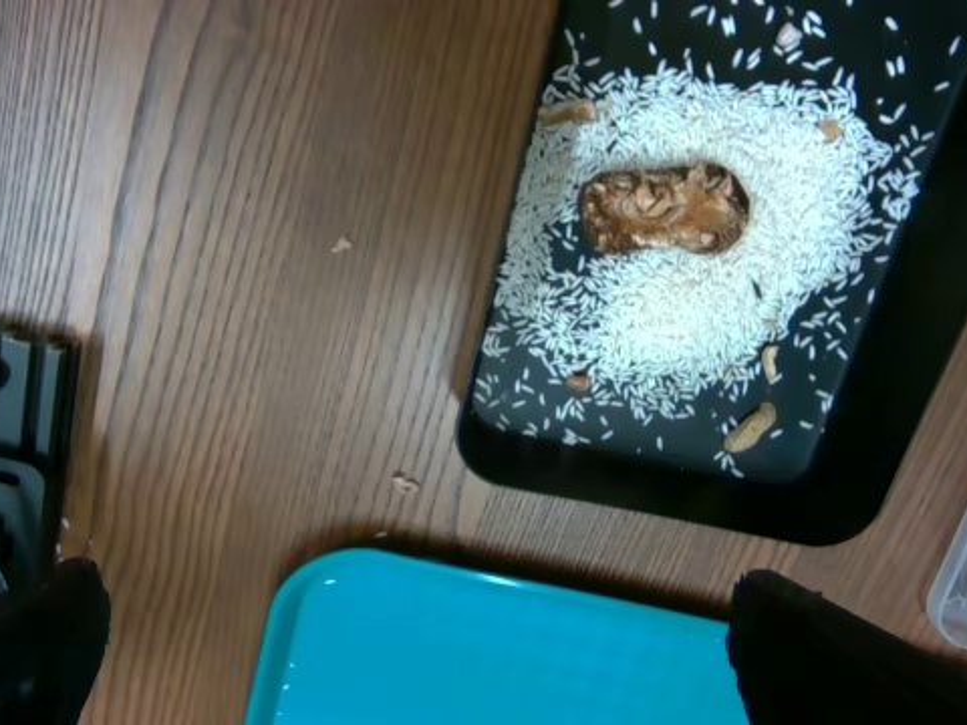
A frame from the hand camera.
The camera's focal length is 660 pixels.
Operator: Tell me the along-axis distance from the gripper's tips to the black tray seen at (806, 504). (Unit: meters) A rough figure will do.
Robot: Approx. 0.18 m.
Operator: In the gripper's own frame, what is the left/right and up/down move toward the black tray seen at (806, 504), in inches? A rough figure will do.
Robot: Move the gripper 7 in right and 5 in down.
